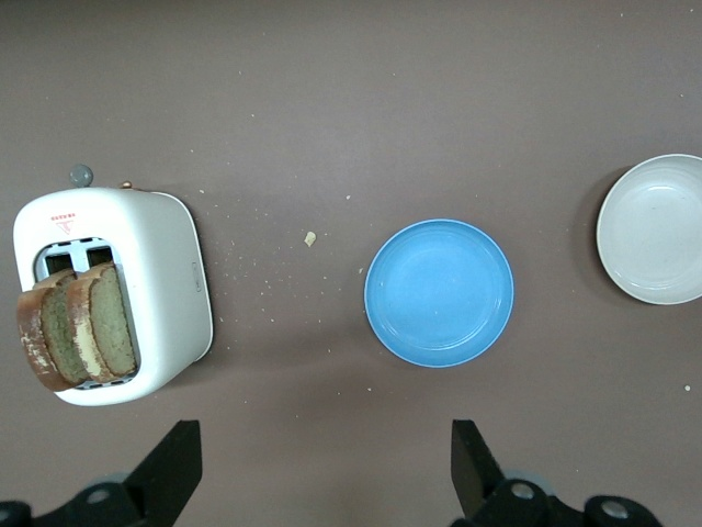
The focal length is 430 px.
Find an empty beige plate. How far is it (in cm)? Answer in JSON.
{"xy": [656, 228], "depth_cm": 57.0}
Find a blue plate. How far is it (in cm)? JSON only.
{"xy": [439, 291], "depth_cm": 57.9}
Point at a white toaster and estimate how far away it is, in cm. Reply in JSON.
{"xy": [165, 275], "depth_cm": 45.2}
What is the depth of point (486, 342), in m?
0.574
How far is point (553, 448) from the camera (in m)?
0.609
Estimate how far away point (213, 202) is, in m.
0.569
